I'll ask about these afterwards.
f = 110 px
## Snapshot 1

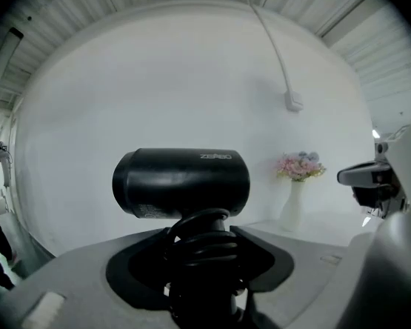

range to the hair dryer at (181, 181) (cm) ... 10
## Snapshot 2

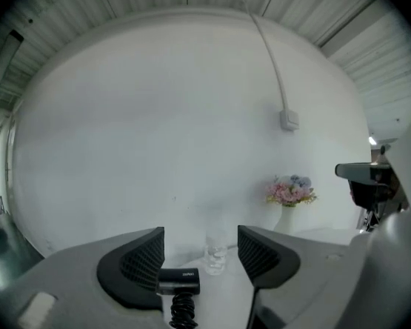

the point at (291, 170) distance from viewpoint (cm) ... 48
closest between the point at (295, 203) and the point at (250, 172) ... point at (295, 203)
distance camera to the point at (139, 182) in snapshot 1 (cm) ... 9
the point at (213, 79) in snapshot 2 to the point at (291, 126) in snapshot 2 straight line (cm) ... 43
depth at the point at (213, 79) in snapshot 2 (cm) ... 47
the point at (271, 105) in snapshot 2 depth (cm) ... 48
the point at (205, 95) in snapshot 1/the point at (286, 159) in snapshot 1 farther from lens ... point at (205, 95) in snapshot 1
